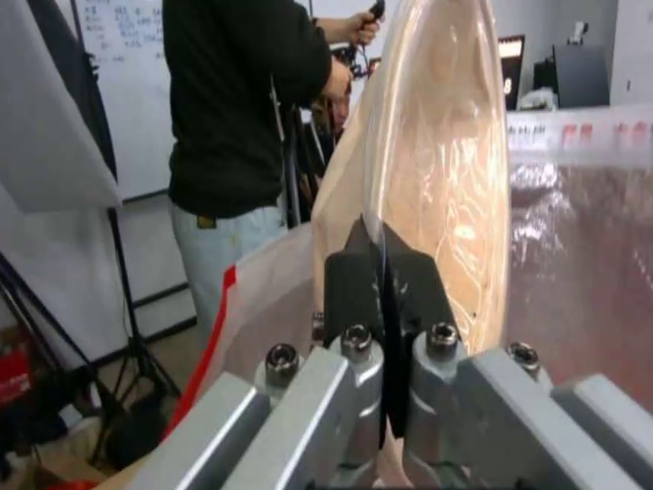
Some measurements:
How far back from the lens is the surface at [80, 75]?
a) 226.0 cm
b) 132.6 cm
b) 132.6 cm
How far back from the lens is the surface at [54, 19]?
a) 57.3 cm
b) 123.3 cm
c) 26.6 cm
b) 123.3 cm
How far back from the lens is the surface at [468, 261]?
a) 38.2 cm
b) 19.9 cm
b) 19.9 cm
